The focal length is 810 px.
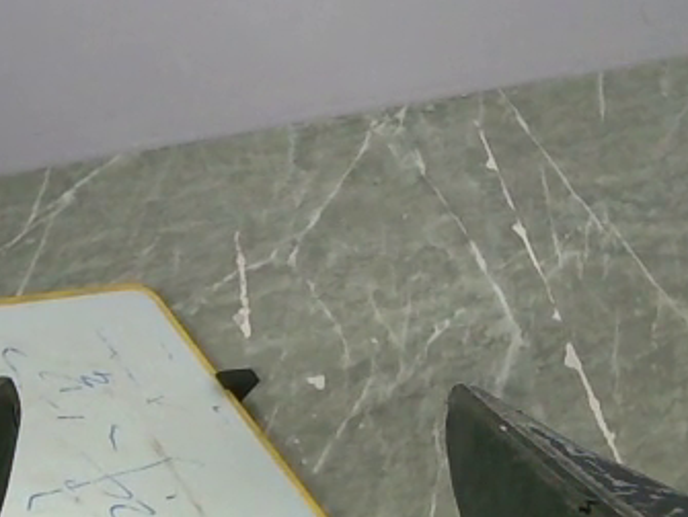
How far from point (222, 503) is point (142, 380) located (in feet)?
0.336

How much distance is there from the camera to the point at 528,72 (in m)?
0.759

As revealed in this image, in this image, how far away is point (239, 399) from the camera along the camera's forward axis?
1.798 feet

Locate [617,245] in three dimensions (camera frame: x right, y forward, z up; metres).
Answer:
(0.205, 0.644, 0.009)

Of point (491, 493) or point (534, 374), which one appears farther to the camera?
point (534, 374)

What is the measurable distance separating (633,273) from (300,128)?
305mm

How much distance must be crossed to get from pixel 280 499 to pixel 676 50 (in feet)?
1.824

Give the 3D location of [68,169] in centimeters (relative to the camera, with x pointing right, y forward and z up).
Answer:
(-25.3, 71.7, 8.2)

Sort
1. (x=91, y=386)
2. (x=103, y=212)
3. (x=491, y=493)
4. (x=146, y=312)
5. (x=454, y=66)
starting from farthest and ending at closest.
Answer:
(x=454, y=66) > (x=103, y=212) > (x=146, y=312) > (x=91, y=386) > (x=491, y=493)

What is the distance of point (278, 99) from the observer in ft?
2.377

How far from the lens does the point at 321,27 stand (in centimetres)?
67.5

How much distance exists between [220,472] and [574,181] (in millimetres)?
384

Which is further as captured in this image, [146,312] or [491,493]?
[146,312]

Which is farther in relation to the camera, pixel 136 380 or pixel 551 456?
pixel 136 380

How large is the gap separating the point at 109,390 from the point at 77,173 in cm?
29.1

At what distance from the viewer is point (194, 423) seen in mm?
500

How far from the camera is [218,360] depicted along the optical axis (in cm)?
58.8

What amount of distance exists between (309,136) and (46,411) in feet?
1.212

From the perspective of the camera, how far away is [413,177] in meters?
0.695

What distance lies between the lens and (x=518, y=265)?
63.5 centimetres

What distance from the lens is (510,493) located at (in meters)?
0.116

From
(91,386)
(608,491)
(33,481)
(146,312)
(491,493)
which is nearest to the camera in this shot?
(608,491)

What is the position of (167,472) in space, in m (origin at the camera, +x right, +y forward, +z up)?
(-0.104, 0.459, -0.126)
